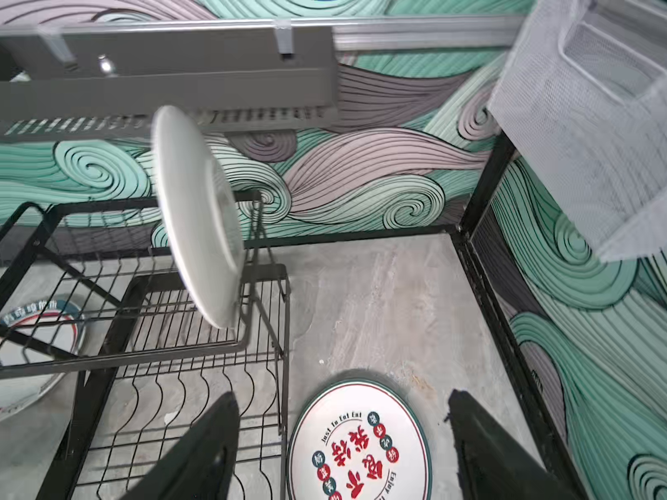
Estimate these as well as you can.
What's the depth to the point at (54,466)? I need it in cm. 39.2 centimeters
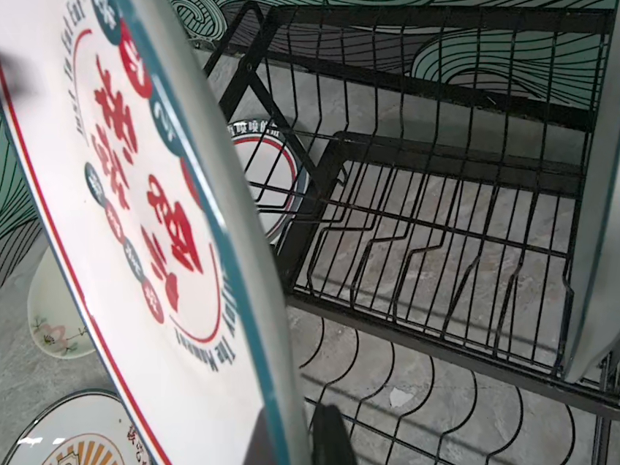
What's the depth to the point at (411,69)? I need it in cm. 61.4 centimeters
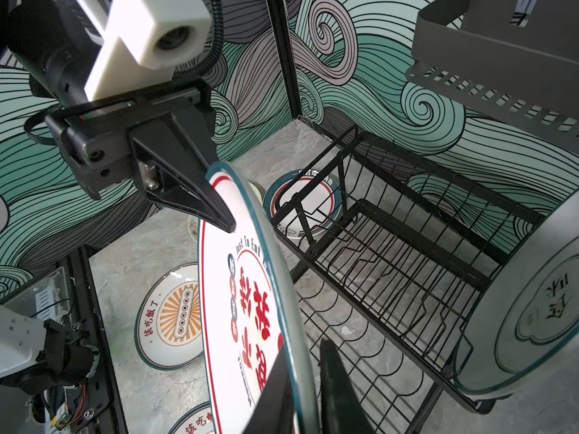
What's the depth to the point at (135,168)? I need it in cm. 18.0 centimeters
